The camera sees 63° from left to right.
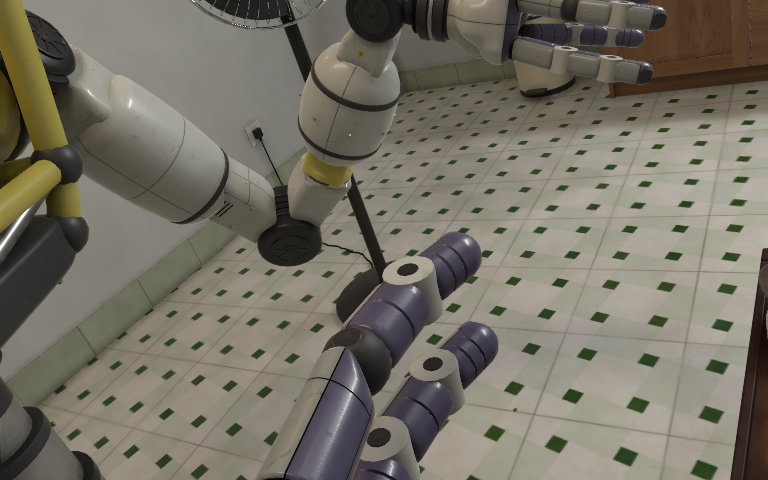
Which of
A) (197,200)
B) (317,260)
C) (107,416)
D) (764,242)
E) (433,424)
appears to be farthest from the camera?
(317,260)

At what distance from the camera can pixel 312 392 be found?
23.8cm

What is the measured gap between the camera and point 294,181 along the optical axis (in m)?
1.111

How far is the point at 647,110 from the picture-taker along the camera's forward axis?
2.326m

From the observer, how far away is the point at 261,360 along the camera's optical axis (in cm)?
172.5

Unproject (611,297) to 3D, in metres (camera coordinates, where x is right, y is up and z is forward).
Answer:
(0.540, -0.136, 1.500)

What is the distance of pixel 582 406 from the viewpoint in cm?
124.8

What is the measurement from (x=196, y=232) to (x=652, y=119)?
1.704m

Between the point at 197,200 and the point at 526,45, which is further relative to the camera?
the point at 197,200

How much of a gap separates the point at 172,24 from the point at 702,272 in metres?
1.888

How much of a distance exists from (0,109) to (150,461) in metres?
1.076

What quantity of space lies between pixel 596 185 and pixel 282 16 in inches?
43.29

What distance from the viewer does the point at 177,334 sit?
1.990m

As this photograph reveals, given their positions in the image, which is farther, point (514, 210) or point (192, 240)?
point (192, 240)

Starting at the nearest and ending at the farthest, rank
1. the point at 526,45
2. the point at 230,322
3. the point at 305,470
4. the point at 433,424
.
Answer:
the point at 305,470, the point at 433,424, the point at 526,45, the point at 230,322

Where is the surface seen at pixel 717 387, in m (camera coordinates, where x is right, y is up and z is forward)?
(0.627, -0.277, 1.188)

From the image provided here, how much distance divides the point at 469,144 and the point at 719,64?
3.071 feet

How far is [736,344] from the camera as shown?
126.1cm

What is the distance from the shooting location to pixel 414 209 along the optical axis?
222.4 centimetres

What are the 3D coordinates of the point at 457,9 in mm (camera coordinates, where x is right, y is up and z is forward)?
(94, 295, 810)

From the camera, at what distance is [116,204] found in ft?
6.853

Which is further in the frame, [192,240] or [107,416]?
[192,240]

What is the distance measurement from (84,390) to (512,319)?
1274 mm
